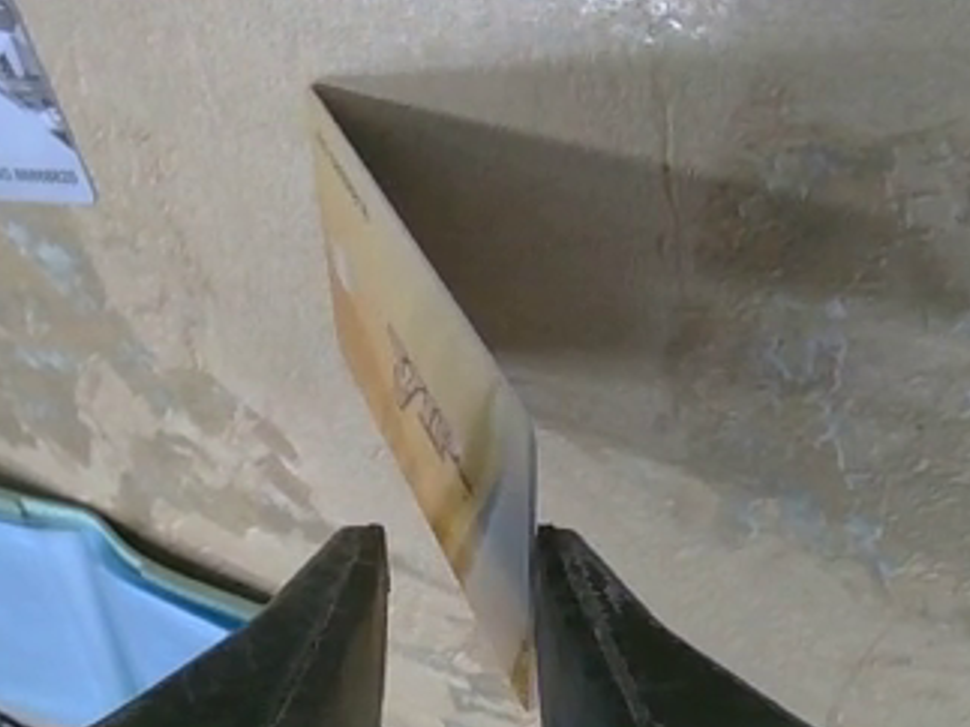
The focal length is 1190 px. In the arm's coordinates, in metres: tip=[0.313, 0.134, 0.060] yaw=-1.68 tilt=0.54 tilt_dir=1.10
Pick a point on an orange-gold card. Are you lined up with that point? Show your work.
Orange-gold card: at (457, 431)
Going straight down, the gripper lands at: (486, 507)
Offset right in the image ≈ -0.007 m
Offset up in the image ≈ 0.007 m
Image right, in the arm's axes = (cos(yaw), sin(yaw)) = (cos(-1.68), sin(-1.68)) = (-0.109, -0.994)
Image up, in the arm's axes = (-sin(yaw), cos(yaw)) = (0.994, -0.109)
Move = offset right × image right + offset up × image up = -0.007 × (-0.109, -0.994) + 0.007 × (0.994, -0.109) = (0.008, 0.006) m
New position = tip + move = (0.313, 0.134) + (0.008, 0.006) = (0.321, 0.140) m
Length of the move = √(0.008² + 0.006²) = 0.010 m
Lined up (within 0.02 m)? 0.010 < 0.02, so yes
